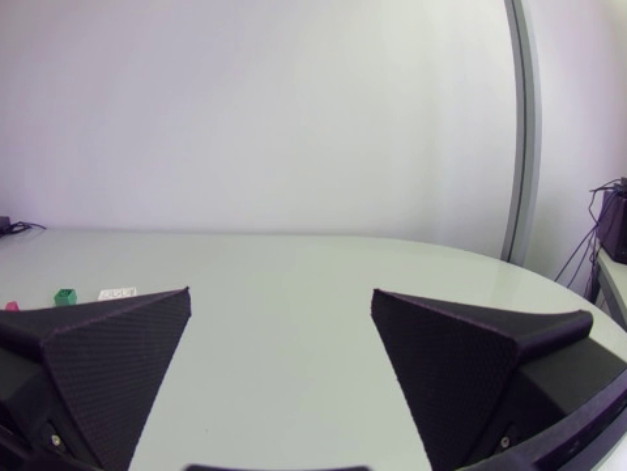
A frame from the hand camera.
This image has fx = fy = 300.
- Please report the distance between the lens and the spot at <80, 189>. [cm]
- 72 cm
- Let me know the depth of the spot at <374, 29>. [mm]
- 650 mm
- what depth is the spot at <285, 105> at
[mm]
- 707 mm
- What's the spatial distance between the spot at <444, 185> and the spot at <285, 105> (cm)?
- 50 cm
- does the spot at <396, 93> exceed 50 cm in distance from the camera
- yes
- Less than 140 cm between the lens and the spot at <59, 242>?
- yes
